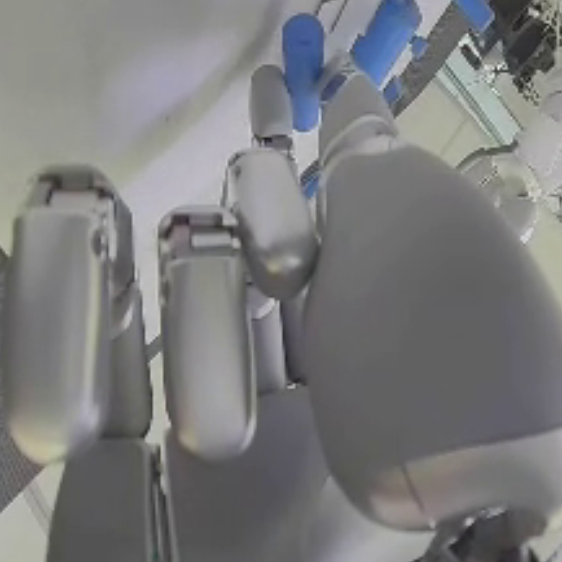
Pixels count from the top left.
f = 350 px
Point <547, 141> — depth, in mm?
276
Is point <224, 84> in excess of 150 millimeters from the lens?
No.
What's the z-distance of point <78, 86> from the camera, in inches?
3.0
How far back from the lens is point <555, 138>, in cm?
27.0
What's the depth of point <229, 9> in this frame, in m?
0.092
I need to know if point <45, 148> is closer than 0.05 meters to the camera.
No.
